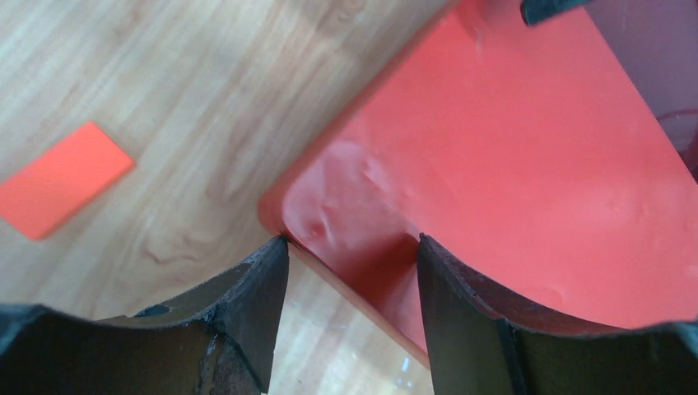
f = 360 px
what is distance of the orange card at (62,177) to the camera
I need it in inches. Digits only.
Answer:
5.9
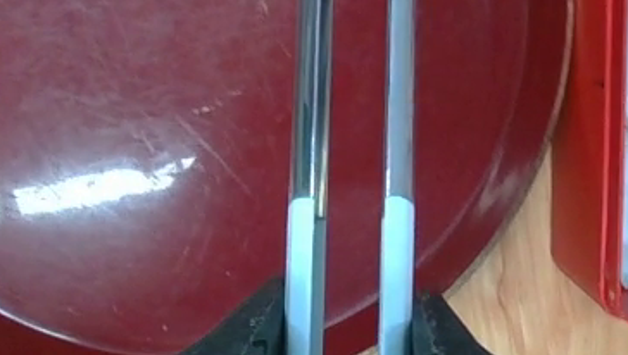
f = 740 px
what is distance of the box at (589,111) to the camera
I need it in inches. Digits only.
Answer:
10.6
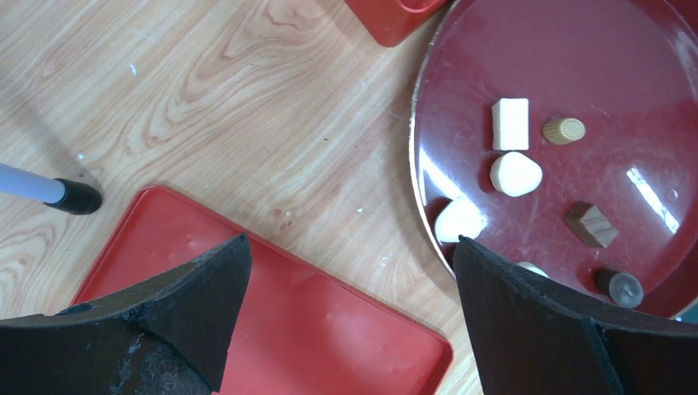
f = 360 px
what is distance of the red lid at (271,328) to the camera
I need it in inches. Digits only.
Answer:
9.8
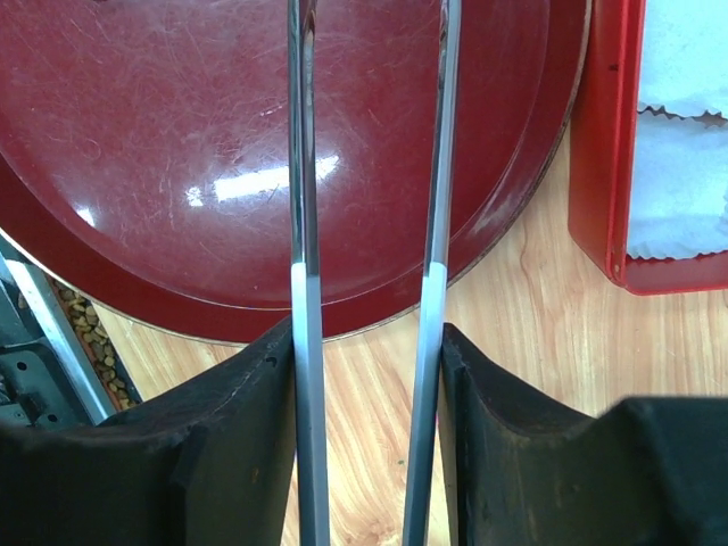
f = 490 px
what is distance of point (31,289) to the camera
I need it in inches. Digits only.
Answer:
11.6
